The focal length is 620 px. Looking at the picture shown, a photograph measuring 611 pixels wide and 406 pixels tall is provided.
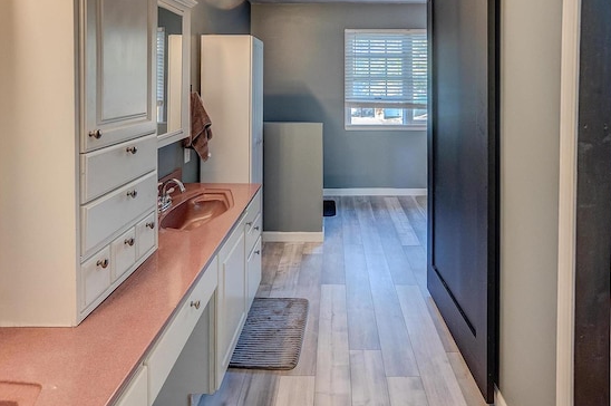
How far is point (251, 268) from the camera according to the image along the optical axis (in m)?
3.31

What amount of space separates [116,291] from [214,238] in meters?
0.70

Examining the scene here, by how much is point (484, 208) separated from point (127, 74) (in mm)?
1458

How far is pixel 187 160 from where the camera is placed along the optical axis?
13.5ft

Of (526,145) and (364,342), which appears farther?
(364,342)

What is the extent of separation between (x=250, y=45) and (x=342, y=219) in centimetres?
252

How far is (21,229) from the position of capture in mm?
1493

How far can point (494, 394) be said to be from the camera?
2.50 metres

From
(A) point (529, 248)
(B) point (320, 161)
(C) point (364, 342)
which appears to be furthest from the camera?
(B) point (320, 161)

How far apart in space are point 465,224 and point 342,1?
5125mm

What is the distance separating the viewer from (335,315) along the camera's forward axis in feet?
11.9

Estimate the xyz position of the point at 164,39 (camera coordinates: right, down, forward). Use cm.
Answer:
(-71, -83, 314)

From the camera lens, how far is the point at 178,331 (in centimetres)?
174

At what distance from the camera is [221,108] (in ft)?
14.7

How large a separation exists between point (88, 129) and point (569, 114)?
1.25 metres

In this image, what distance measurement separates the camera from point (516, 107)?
2195 mm

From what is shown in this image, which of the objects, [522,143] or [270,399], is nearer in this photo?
[522,143]

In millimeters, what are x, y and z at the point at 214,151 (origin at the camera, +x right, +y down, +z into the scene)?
(-658, -376, 4482)

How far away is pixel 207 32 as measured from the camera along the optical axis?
4.66 meters

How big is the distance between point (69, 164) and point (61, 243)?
192 mm

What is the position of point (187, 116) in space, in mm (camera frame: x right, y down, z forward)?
(-691, -508, 3641)

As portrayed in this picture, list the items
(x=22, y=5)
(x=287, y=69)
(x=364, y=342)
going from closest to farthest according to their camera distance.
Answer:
(x=22, y=5) < (x=364, y=342) < (x=287, y=69)

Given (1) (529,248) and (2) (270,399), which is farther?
(2) (270,399)
